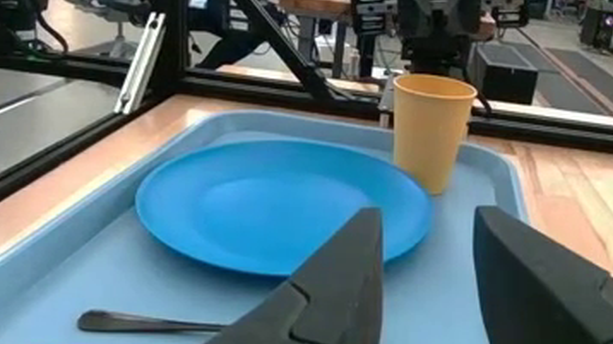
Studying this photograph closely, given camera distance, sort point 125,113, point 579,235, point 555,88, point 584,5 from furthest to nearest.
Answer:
point 584,5 → point 555,88 → point 125,113 → point 579,235

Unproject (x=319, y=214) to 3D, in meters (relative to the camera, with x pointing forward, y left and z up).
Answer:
(0.496, -0.013, -0.037)

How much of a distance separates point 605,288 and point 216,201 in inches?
17.87

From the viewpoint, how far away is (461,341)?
0.359 m

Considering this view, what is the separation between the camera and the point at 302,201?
51.9 cm

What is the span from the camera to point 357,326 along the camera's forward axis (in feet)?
0.223

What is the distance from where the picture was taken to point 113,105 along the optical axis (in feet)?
2.477

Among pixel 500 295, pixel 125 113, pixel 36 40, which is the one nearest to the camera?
pixel 500 295

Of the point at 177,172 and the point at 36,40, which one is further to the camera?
the point at 36,40

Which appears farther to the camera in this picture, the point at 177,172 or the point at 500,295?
the point at 177,172

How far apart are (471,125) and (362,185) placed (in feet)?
0.922

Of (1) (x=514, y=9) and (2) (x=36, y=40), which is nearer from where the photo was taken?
(1) (x=514, y=9)

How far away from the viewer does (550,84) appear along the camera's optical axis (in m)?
4.128

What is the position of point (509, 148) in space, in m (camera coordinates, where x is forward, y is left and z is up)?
(0.700, -0.266, 0.031)

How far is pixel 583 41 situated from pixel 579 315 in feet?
19.749

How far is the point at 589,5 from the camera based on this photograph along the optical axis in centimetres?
493.3

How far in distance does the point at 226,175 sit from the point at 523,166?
1.141 feet

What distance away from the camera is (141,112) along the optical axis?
2.379 ft

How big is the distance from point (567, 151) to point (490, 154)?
0.553ft

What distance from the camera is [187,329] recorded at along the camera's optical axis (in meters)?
0.358

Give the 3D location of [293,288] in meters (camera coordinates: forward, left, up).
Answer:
(0.074, 0.001, -0.015)

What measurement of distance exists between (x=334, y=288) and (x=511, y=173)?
0.533 m

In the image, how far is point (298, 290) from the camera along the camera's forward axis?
0.239 ft
